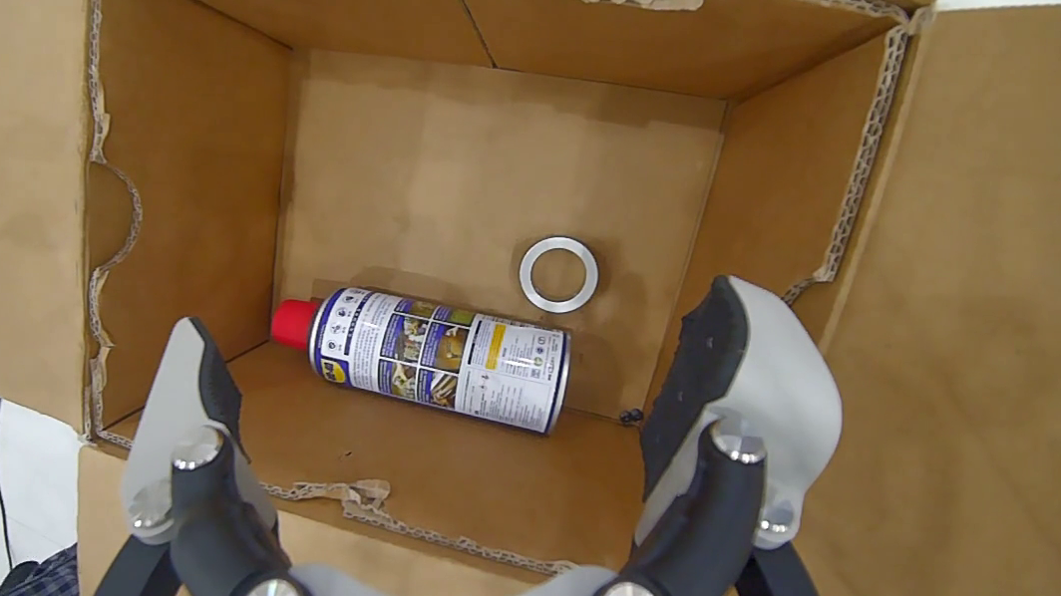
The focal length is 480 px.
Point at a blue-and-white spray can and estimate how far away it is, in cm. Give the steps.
Position in the image: (437, 359)
Endpoints: (273, 321), (566, 385)
Apparent size = sqrt((566 - 273)^2 + (385 - 321)^2) = 300 px
True size: about 19.0 cm
Distance from the camera = focal length * true size / apparent size = 480 * 19.0 / 300 = 30.4 cm
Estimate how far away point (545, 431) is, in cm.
28.1
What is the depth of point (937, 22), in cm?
12.9
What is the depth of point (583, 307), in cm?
32.1
